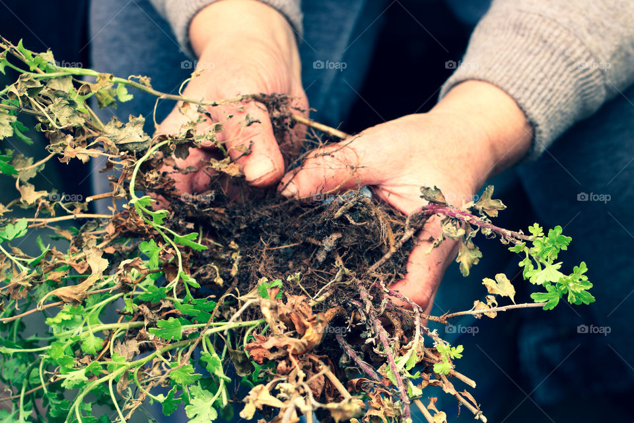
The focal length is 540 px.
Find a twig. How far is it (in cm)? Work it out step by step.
Position in the image: (474, 221)
Edge pixels: (424, 206), (531, 239)
Apparent size = sqrt((531 - 424)**2 + (239 - 206)**2) = 112 px
Physical size ~ 7.5 cm
Distance = focal length * physical size / apparent size = 540 * 7.5 / 112 = 36.2 cm
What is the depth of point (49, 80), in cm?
36.8
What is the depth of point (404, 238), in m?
0.405
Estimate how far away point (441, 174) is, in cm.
45.7
